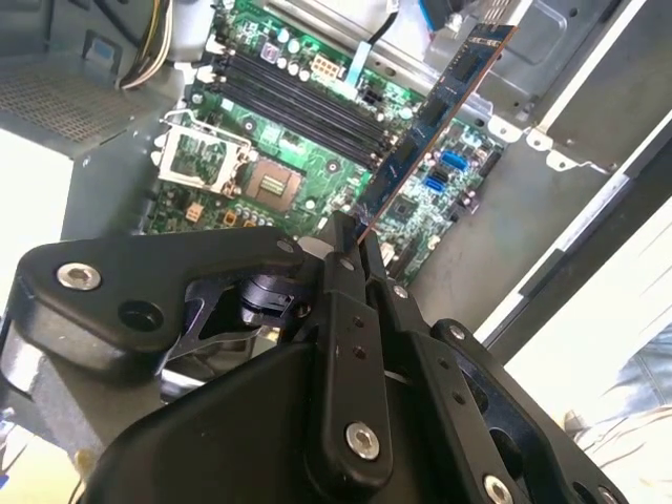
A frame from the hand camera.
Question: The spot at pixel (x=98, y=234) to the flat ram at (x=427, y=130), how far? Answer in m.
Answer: approx 0.243 m

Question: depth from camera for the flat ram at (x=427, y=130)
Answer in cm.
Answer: It's about 14.0 cm away.

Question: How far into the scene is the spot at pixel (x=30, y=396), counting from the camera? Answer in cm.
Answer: 7.2 cm, roughly.

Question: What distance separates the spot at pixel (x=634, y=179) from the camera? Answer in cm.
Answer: About 19.3 cm.

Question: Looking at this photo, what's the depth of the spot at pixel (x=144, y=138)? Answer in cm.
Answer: The spot at pixel (x=144, y=138) sits about 28.9 cm away.

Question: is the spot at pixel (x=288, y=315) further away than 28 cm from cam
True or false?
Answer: False

